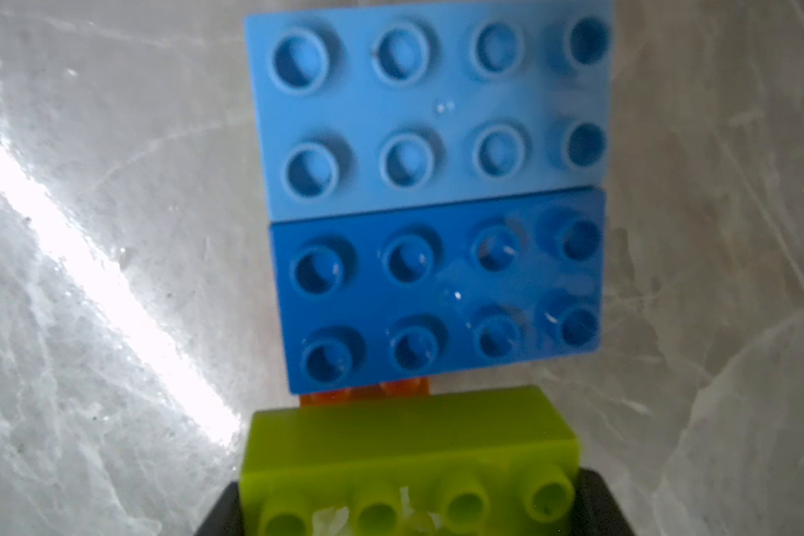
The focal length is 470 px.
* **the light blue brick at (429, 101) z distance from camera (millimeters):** 80
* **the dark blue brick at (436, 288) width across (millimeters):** 30
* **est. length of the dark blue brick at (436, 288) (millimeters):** 60
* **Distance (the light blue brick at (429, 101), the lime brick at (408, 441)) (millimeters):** 57
